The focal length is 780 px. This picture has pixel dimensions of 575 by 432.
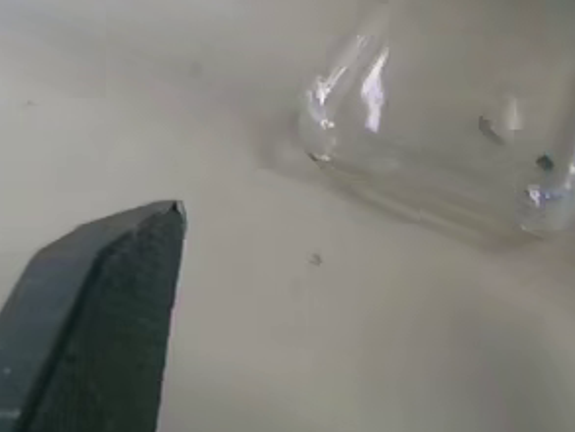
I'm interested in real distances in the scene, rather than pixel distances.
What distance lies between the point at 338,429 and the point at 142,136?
0.233 feet

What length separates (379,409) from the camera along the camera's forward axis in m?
0.113

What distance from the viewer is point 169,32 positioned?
175 mm

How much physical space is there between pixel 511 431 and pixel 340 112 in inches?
2.96

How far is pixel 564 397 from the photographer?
0.373ft

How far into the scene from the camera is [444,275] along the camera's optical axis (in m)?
0.132

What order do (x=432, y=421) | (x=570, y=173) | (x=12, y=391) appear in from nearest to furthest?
(x=12, y=391), (x=432, y=421), (x=570, y=173)

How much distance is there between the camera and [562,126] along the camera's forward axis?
160 millimetres

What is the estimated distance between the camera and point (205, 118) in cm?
15.6

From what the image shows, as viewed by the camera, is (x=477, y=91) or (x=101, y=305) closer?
(x=101, y=305)

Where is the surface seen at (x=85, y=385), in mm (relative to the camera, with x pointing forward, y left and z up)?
(68, 17, -14)

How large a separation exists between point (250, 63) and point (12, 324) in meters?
0.110

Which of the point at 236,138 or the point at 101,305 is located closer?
the point at 101,305

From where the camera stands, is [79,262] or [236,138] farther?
[236,138]

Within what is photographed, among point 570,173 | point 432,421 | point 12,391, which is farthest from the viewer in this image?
point 570,173

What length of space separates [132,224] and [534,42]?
129 millimetres

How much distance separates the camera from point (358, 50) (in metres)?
0.174

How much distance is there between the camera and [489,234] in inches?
5.49

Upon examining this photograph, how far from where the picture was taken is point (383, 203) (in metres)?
0.144

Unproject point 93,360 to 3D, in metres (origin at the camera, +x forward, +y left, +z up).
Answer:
(0.070, 0.017, -0.013)

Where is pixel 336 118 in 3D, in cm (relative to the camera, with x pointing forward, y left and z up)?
(15.9, -1.0, 2.0)

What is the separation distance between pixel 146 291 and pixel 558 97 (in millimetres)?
115

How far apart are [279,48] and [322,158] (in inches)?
1.37
